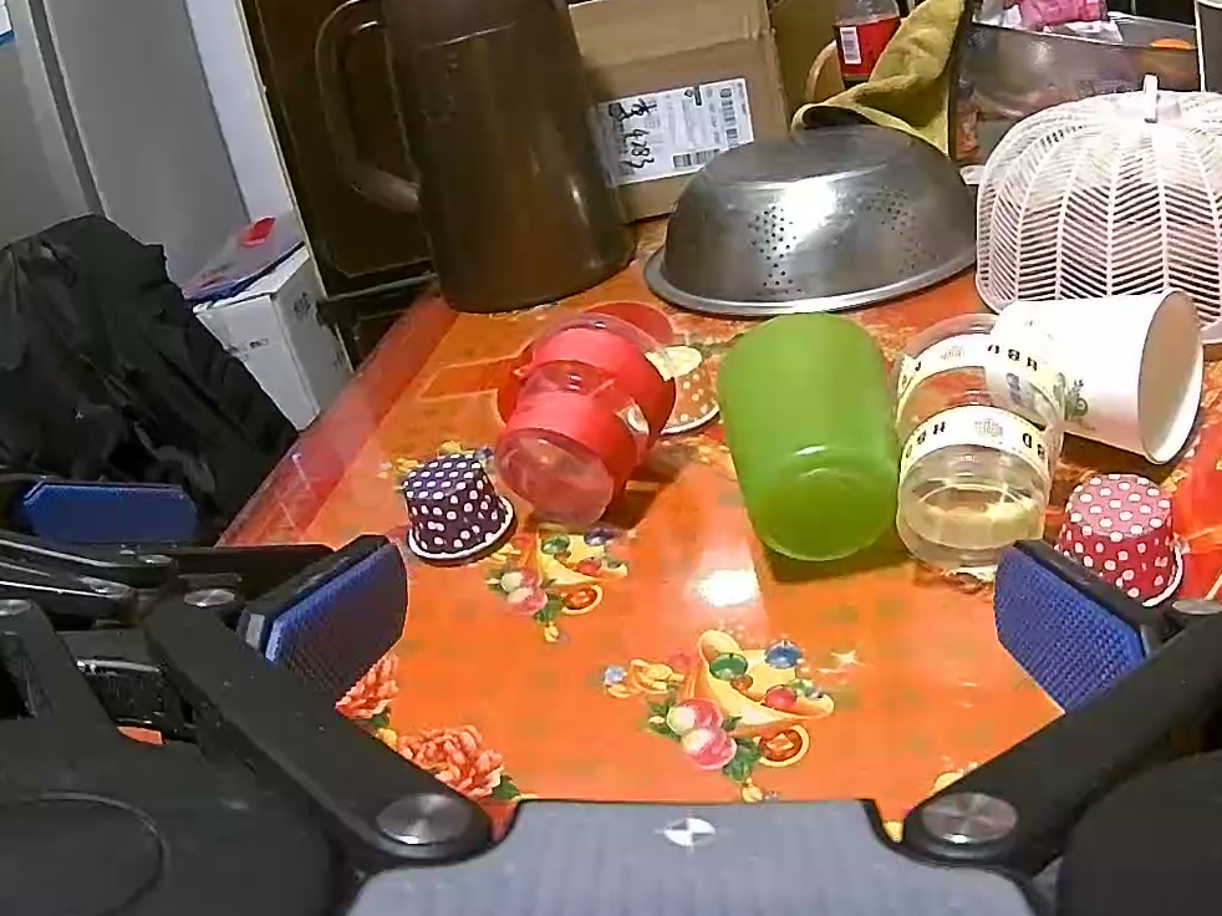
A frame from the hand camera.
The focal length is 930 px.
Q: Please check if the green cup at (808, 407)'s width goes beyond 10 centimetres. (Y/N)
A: N
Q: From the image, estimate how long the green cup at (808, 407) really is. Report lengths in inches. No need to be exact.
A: About 4 inches
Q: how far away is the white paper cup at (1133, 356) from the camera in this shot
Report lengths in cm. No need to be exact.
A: About 32 centimetres
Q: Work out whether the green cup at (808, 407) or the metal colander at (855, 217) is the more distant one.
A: The metal colander
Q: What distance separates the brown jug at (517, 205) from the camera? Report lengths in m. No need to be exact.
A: About 0.65 metres
